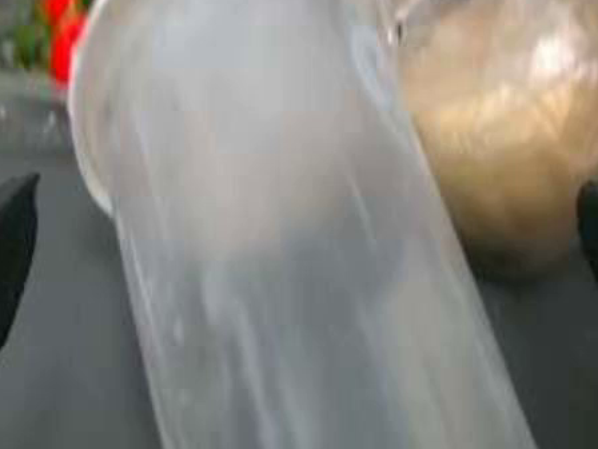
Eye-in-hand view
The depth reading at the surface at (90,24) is 15.1 cm.
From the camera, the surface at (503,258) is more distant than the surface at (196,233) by 8.6 cm.
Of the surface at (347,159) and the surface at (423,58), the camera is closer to the surface at (347,159).
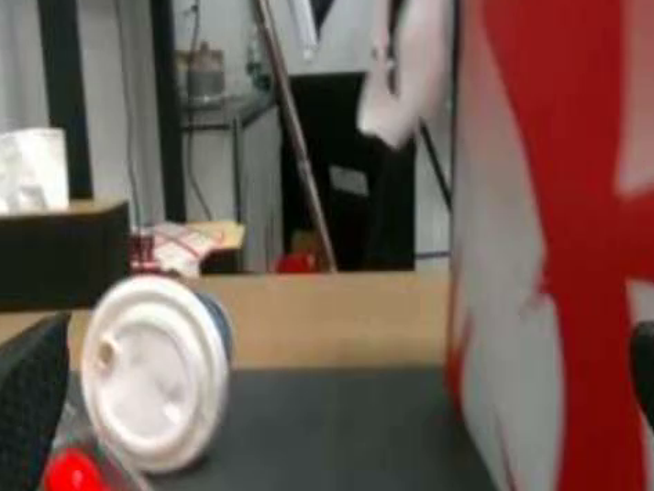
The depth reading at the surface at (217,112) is 181.8 cm.
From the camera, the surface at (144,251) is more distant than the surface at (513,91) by 86.9 cm.
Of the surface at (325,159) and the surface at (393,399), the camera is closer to the surface at (393,399).
